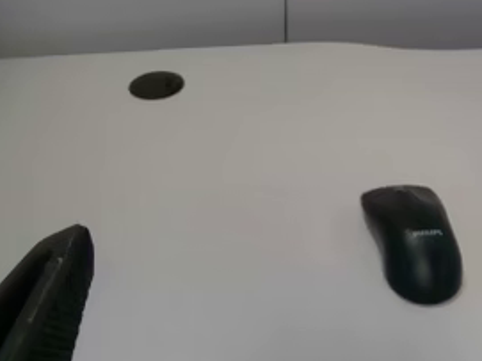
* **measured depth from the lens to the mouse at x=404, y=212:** 0.418 m
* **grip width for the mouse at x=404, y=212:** 0.049 m
